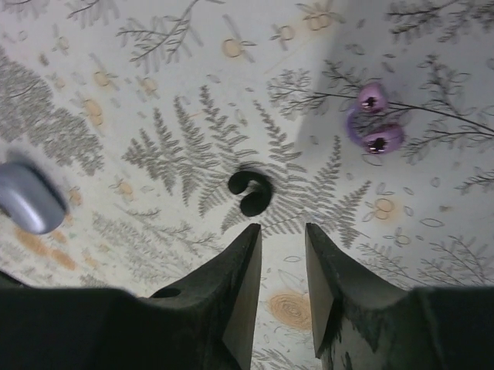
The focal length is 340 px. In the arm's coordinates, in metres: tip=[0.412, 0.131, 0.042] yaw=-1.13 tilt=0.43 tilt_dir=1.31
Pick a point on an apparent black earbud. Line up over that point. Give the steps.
Apparent black earbud: at (262, 194)
Where the gripper would land: (307, 183)
Offset right in the image ~ -0.024 m
Offset up in the image ~ -0.009 m
Image right, in the arm's axes = (cos(yaw), sin(yaw)) = (cos(-1.13), sin(-1.13)) = (0.427, -0.904)
Image up, in the arm's axes = (-sin(yaw), cos(yaw)) = (0.904, 0.427)
Move = offset right * image right + offset up * image up = -0.024 * (0.427, -0.904) + (-0.009) * (0.904, 0.427) = (-0.018, 0.018) m
Goal = tip + move = (0.412, 0.131) + (-0.018, 0.018) = (0.394, 0.149) m
Distance to move = sqrt((-0.018)**2 + 0.018**2) = 0.025 m
Lined up already (within 0.02 m)? 0.025 >= 0.02, so no
